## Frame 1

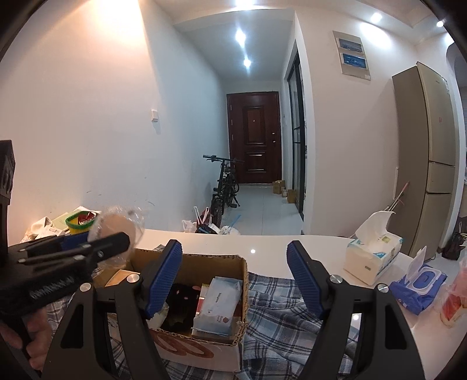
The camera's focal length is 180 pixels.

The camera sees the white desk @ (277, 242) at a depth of 45.7 cm.
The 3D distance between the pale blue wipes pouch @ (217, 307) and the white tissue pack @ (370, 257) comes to 28.5 cm.
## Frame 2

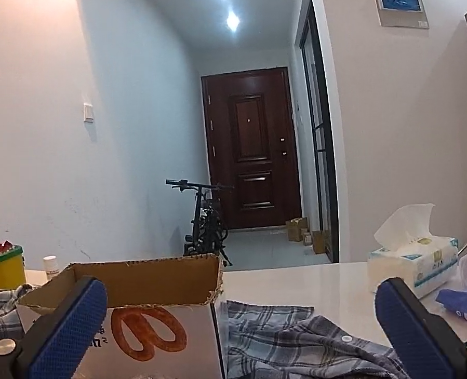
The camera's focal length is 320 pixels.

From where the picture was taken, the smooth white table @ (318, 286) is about 49.9 cm away.
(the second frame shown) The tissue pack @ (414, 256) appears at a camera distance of 38.2 cm.
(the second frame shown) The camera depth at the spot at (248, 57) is 413.4 cm.
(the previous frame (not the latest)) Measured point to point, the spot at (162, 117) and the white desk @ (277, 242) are 139.3 cm apart.
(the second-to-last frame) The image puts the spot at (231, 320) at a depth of 15.4 cm.
